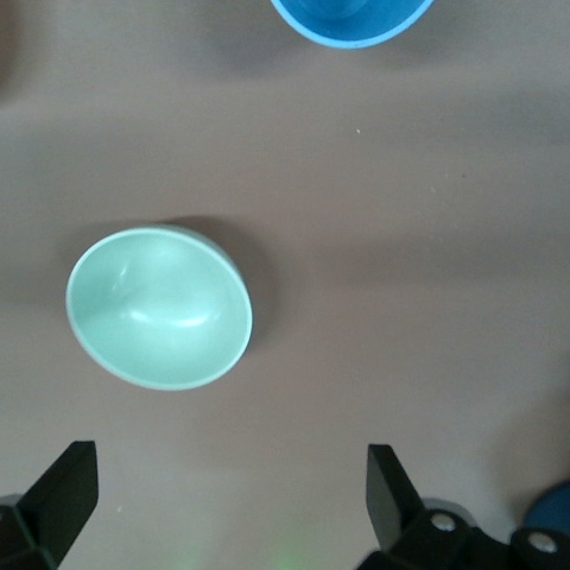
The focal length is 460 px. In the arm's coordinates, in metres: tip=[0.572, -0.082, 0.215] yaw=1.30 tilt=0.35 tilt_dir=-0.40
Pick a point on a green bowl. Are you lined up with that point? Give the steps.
Green bowl: at (159, 309)
Going straight down, the gripper lands at: (262, 239)
Gap right in the picture ~ -0.086 m
Gap up in the picture ~ -0.059 m
Picture right, in the arm's axes = (cos(yaw), sin(yaw)) = (cos(1.30), sin(1.30)) = (0.267, 0.964)
Picture up, in the arm's axes = (-sin(yaw), cos(yaw)) = (-0.964, 0.267)
Move = gap right * picture right + gap up * picture up = -0.086 * (0.267, 0.964) + (-0.059) * (-0.964, 0.267) = (0.034, -0.099) m
Goal = tip + move = (0.572, -0.082) + (0.034, -0.099) = (0.606, -0.181) m
Distance to move = sqrt(0.034**2 + (-0.099)**2) = 0.105 m
Lined up (within 0.02 m)? 0.105 >= 0.02, so no
